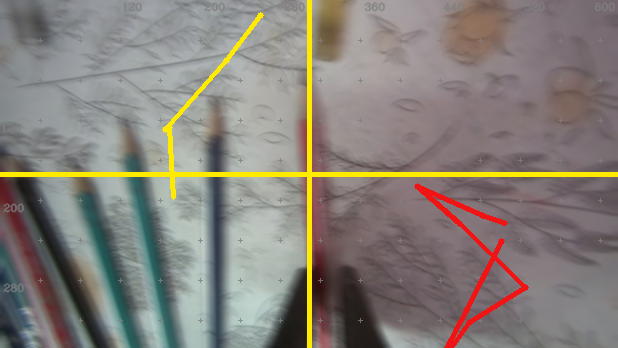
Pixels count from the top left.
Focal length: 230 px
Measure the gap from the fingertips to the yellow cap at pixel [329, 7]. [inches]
approx 4.0 inches

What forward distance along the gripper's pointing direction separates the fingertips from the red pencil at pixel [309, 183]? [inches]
Roughly 0.7 inches ahead of the tips.

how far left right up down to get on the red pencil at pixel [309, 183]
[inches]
0.3 inches left and 1.4 inches up, then it's aligned.

